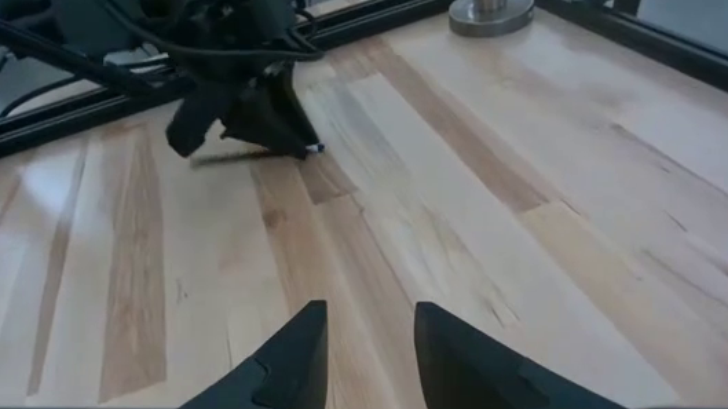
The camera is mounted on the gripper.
[INFO] the dark stick at <249, 153> lateral position vs fingertips: 8.9cm left
[INFO] tool tip to the dark stick at <249, 153> along axis: 34.6cm
